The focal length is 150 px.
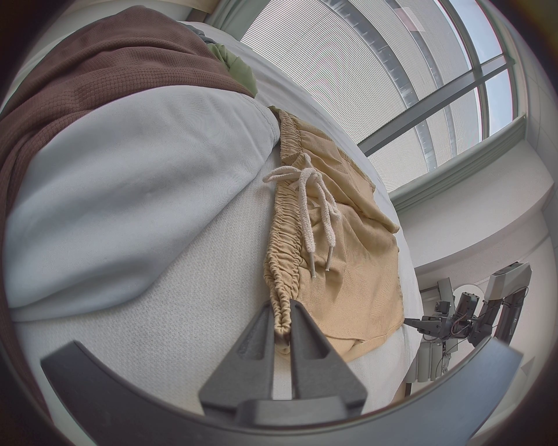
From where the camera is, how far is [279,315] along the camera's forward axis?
0.072 meters

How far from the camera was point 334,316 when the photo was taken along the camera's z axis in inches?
5.03

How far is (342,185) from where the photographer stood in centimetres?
18.8

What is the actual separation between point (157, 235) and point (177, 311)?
0.139ft

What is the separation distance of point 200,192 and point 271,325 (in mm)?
85

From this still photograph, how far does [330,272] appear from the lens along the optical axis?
5.06 inches

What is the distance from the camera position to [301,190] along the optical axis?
12.8 centimetres

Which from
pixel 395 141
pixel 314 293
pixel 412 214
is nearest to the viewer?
pixel 314 293

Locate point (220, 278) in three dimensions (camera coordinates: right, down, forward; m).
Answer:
(-0.037, 0.035, 0.089)

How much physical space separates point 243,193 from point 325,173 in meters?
0.111

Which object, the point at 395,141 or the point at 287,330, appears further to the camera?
the point at 395,141

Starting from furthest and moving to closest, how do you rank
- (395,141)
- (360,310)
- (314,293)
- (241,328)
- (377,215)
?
(395,141)
(377,215)
(360,310)
(314,293)
(241,328)

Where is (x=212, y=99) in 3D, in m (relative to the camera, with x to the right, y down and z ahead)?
(-0.050, -0.094, 0.088)

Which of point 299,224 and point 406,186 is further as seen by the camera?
point 406,186

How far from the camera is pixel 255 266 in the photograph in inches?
4.29

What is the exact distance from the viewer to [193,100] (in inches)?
2.93

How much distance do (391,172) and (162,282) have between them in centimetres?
191.0

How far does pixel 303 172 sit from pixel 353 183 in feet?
0.354

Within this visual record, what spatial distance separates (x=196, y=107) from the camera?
0.077 m

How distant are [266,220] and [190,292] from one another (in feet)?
0.274

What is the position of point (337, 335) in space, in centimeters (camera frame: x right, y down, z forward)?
(5.5, 10.5, 11.6)

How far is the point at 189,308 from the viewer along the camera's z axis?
70mm

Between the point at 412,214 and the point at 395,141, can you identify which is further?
the point at 412,214
